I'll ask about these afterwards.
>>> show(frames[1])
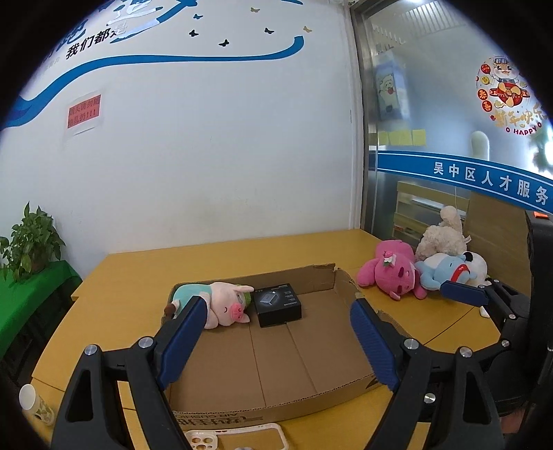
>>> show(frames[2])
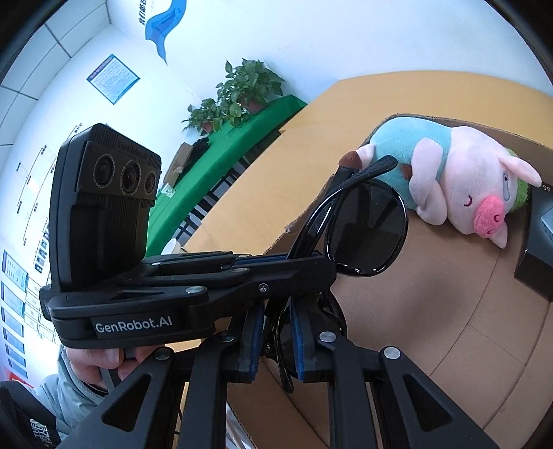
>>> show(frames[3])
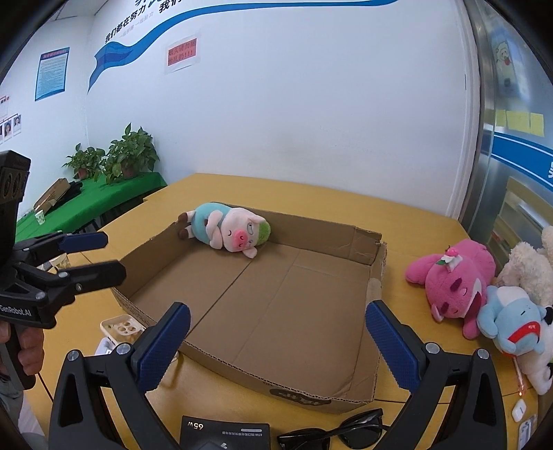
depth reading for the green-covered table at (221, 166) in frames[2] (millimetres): 964
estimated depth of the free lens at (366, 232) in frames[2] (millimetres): 104
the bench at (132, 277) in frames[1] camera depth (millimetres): 640
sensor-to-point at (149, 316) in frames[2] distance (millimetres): 63
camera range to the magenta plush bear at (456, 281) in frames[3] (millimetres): 266
